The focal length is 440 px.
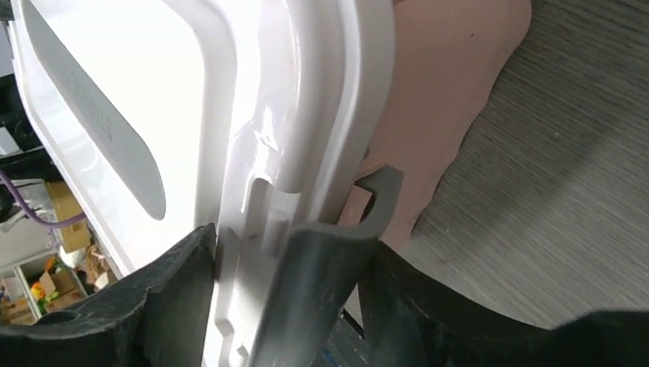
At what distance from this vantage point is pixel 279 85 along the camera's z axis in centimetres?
9.6

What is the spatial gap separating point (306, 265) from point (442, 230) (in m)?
0.175

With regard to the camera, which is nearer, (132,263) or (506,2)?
(506,2)

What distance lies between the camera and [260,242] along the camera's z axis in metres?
0.119

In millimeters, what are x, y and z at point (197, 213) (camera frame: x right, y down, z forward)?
(-41, 10, 139)

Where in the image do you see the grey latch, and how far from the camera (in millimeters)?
(310, 299), 116 millimeters

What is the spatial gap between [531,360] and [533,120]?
0.608 feet

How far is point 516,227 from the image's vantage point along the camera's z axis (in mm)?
231

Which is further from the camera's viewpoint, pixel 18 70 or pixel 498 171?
pixel 18 70

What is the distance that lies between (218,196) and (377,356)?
6.5 cm

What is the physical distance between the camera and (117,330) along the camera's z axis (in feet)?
0.214

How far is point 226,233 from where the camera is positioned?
0.128 metres

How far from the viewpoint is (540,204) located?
21.8 cm

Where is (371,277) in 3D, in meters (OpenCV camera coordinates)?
(0.013, 0.027, 0.124)

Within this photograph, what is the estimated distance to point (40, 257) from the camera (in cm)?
320.2

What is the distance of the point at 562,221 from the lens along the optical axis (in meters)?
0.214

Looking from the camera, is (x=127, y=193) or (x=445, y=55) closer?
(x=445, y=55)

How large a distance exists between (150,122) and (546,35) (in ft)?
0.551
